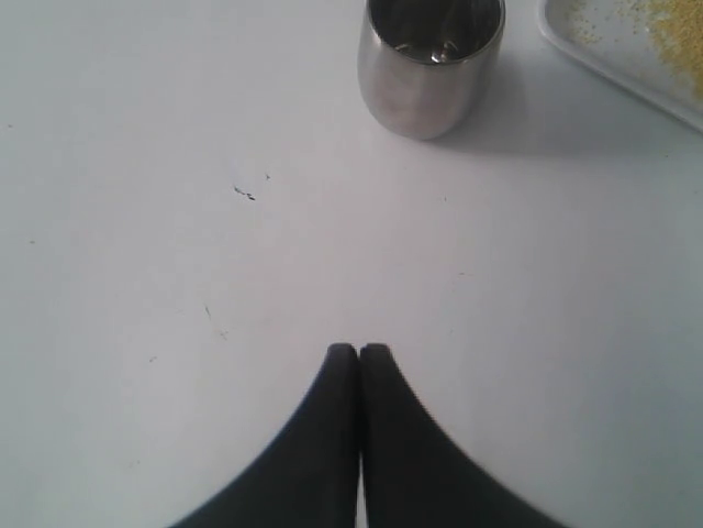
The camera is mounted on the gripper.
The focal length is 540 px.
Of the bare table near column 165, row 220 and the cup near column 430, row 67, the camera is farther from the bare table.
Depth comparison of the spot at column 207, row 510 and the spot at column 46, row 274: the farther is the spot at column 46, row 274.
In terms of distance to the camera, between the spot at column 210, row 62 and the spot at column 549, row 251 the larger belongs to the spot at column 210, row 62.
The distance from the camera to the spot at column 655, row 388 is 10.9 inches.
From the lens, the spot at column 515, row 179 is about 12.7 inches away.
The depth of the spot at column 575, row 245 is 12.1 inches.
